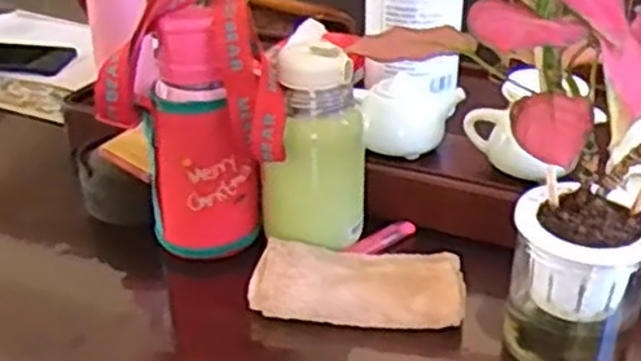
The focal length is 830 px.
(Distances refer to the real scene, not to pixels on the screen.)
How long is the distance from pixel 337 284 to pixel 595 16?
0.31 meters

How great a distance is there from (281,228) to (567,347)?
0.26 metres

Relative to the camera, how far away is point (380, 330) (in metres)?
0.66

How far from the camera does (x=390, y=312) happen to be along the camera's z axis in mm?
660

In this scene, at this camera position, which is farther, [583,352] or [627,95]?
[583,352]

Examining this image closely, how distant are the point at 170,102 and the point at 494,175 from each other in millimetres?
318

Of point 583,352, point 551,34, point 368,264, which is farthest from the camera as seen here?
point 368,264

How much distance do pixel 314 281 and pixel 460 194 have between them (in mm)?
212

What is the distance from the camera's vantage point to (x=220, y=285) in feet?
2.55

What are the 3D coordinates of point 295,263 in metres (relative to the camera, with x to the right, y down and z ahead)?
(-0.020, 0.069, 0.692)

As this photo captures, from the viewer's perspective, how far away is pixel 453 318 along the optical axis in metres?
0.66

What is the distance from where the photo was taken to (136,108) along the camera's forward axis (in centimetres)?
71.1

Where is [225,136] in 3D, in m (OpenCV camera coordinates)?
(-0.078, -0.036, 0.701)

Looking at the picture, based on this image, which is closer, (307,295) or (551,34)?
(551,34)

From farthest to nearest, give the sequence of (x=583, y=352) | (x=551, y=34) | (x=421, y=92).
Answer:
(x=421, y=92)
(x=583, y=352)
(x=551, y=34)

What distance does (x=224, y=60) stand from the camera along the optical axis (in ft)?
2.21

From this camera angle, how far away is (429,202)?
807 millimetres

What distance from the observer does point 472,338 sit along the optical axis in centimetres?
88.8

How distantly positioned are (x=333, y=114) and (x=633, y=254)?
0.27 m

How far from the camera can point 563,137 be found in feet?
1.65

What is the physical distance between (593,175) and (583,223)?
45mm

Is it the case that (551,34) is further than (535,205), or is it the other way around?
(535,205)

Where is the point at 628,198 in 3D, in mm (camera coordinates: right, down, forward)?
(230, 13, 605)
